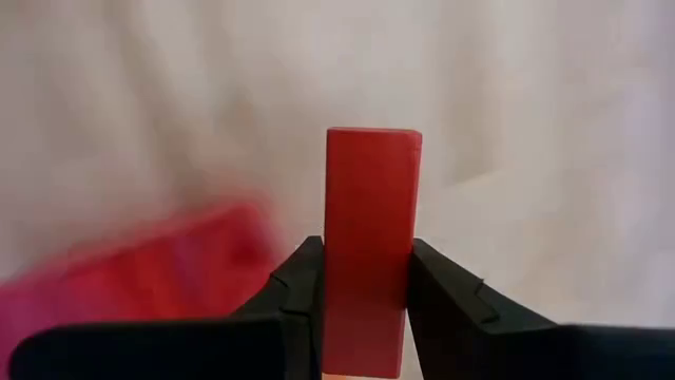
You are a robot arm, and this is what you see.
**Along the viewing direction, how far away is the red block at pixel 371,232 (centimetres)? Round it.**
9 centimetres

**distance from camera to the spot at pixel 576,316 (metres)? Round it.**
0.36 metres

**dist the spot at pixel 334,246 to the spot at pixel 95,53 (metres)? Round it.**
0.23 metres

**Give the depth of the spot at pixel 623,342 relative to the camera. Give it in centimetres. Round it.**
3 centimetres

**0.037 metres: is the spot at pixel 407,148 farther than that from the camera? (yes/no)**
yes

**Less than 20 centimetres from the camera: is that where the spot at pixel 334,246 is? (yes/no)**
yes

